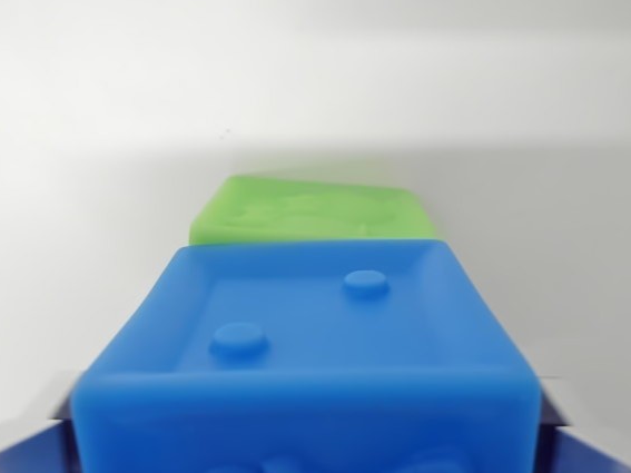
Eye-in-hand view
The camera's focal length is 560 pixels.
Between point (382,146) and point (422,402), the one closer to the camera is point (422,402).
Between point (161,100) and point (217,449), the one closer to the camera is point (217,449).
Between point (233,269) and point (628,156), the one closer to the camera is point (233,269).
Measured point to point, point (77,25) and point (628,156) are 6.1 inches apart.
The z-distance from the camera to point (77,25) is 5.9 inches.
